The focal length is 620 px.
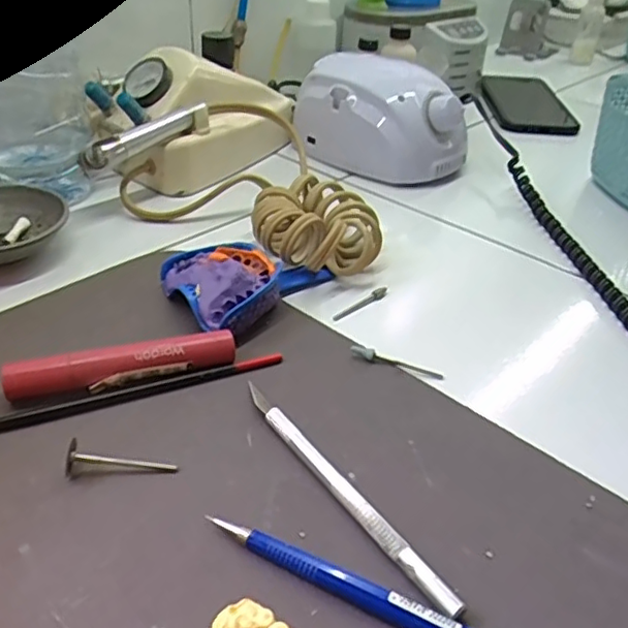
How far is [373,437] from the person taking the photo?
279 mm

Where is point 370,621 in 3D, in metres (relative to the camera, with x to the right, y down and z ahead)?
(0.019, 0.104, 0.211)

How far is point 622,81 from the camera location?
1.538ft

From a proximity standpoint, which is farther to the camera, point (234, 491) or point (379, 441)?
point (379, 441)

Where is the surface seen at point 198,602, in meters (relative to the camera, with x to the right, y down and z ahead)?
(-0.040, 0.100, 0.215)

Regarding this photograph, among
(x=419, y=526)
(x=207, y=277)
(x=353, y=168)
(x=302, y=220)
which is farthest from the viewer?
(x=353, y=168)

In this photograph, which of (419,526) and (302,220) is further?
(302,220)

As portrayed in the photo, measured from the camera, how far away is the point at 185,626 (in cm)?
20.8

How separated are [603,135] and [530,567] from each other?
0.39m

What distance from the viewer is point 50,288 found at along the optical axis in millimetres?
372

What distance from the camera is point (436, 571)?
22.4cm

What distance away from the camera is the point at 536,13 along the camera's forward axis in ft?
2.81

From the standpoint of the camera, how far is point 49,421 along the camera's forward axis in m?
0.28

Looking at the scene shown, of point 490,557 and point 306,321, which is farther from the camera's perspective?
point 306,321

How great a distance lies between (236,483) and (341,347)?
10.6cm

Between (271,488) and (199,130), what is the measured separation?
310 millimetres

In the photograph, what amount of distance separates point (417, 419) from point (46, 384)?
0.17 meters

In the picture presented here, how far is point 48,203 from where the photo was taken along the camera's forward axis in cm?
42.0

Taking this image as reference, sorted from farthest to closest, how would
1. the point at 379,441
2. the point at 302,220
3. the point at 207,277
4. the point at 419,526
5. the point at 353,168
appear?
the point at 353,168, the point at 302,220, the point at 207,277, the point at 379,441, the point at 419,526

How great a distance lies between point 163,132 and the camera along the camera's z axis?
450 millimetres

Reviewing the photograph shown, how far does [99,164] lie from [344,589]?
1.040 feet

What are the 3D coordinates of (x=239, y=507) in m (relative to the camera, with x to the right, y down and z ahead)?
(-0.030, 0.077, 0.246)
